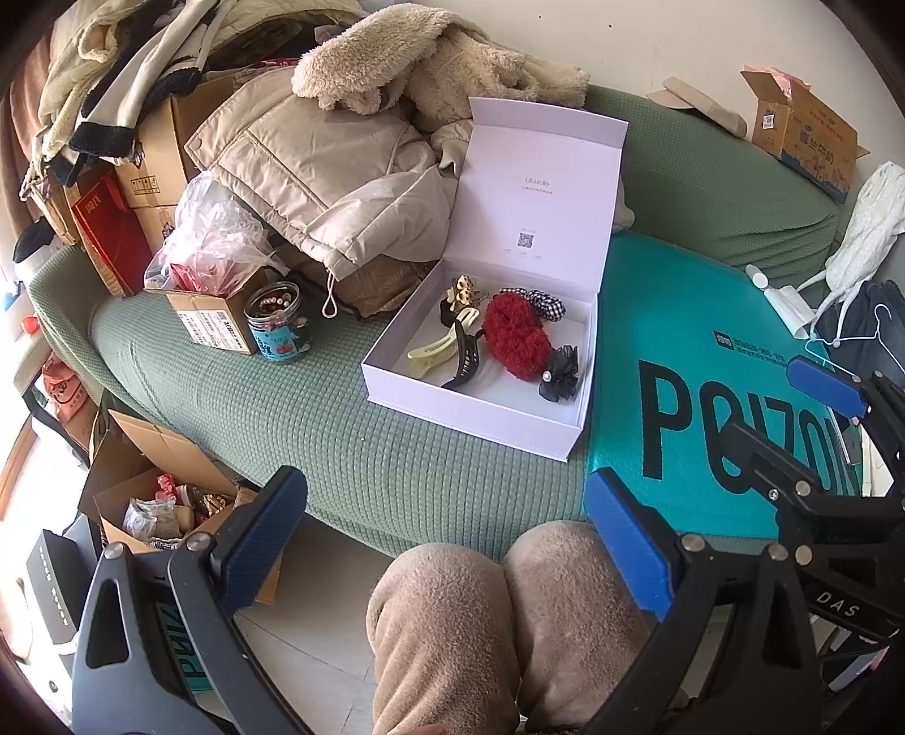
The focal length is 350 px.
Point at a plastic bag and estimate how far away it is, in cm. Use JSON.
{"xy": [215, 246], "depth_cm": 33.0}
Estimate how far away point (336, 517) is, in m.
0.40
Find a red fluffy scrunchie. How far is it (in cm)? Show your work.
Location: (516, 340)
Edges: (489, 349), (541, 326)
Apparent size = sqrt((541 - 489)**2 + (349 - 326)**2) = 57 px
Physical size ~ 6.6 cm
Distance from the camera = focal length * physical size / apparent size = 350 * 6.6 / 57 = 40.5 cm
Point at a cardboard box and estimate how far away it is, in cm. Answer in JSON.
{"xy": [535, 200], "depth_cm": 42.7}
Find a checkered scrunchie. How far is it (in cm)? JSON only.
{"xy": [548, 307], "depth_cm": 40.7}
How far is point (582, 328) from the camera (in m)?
0.45
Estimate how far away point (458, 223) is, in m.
0.46
